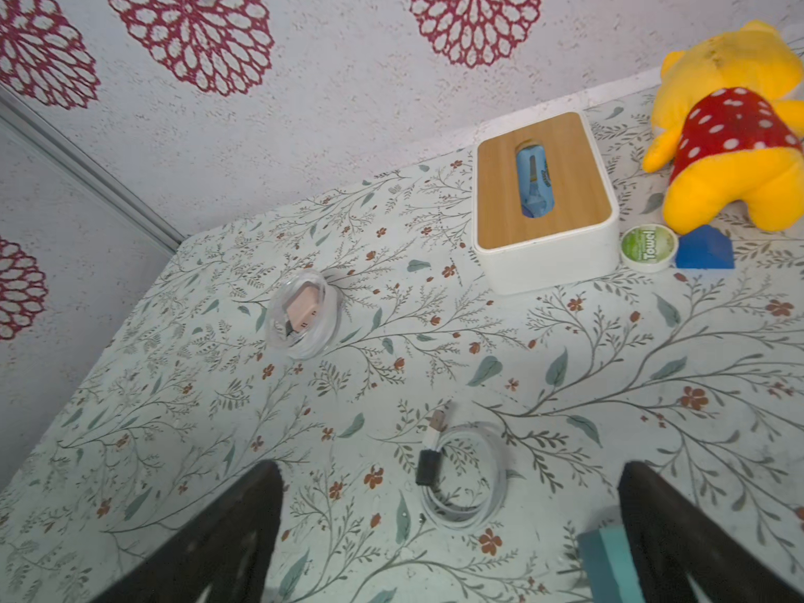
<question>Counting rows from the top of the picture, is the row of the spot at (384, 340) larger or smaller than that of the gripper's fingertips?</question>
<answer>The row number is smaller for the spot at (384, 340).</answer>
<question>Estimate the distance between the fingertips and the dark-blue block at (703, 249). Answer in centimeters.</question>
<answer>29cm in a straight line.</answer>
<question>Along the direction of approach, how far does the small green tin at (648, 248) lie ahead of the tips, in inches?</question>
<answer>9in forward.</answer>
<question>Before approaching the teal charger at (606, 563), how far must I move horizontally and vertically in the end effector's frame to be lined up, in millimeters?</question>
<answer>It's 81mm right and 118mm down.</answer>
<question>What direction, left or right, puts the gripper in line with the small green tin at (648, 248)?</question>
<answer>The answer is right.</answer>
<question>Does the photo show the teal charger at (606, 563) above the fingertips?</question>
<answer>No.</answer>
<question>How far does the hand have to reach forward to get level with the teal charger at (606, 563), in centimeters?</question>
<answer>About 4cm.</answer>
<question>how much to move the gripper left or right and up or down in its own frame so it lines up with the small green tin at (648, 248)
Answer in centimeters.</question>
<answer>Shift 17cm right and 2cm down.</answer>
